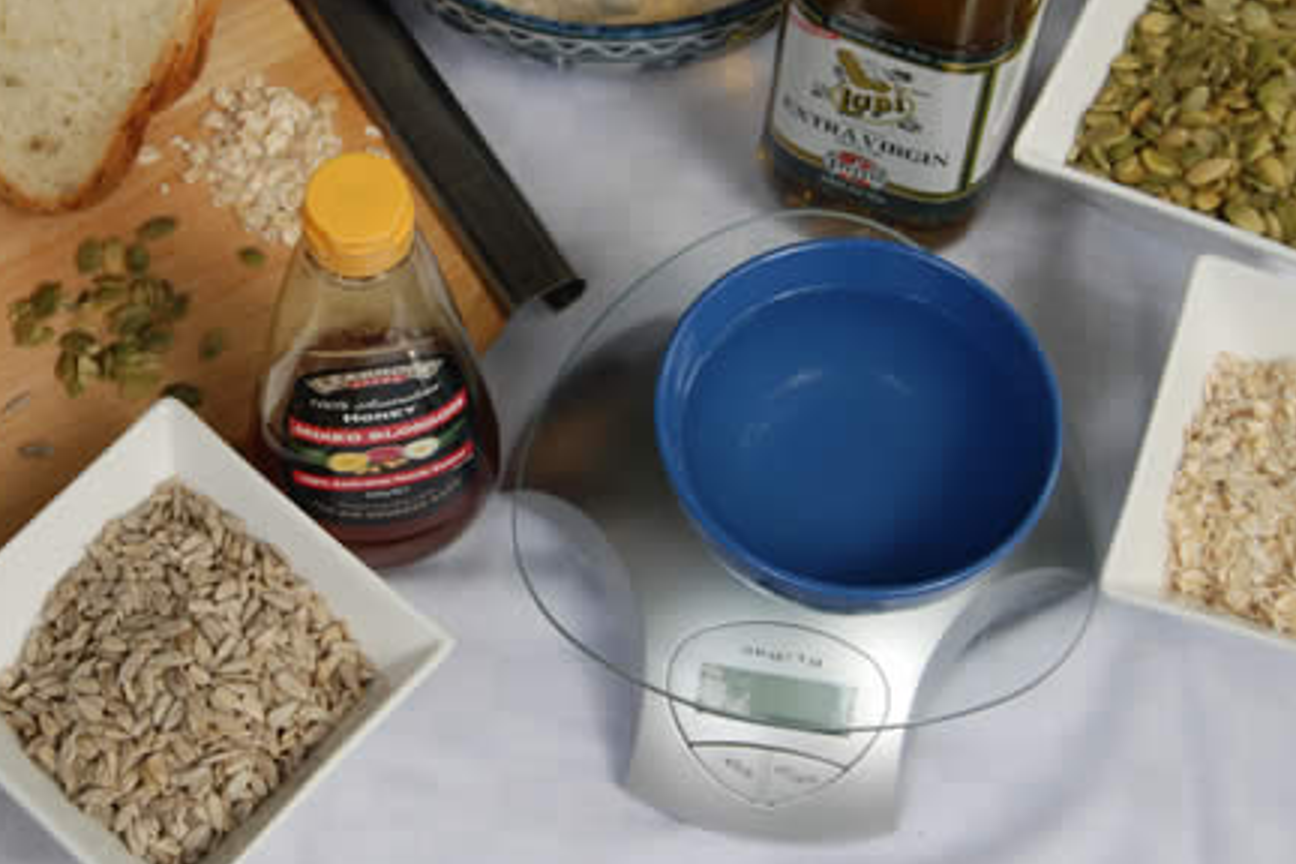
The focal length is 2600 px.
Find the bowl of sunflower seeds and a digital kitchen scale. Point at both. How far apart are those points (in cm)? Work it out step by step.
Bowl of sunflower seeds: at (163, 658), depth ≈ 77.6 cm
Digital kitchen scale: at (739, 643), depth ≈ 78.5 cm
Difference in the image plane ≈ 17.3 cm
Depth difference = 78.5 - 77.6 = 0.9 cm
Straight-line distance = √(difference in the image plane² + depth difference²) = √(17.3² + 0.9²) = 17.3 cm
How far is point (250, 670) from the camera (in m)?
0.776
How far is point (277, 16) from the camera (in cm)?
94.5
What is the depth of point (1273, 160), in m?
0.835
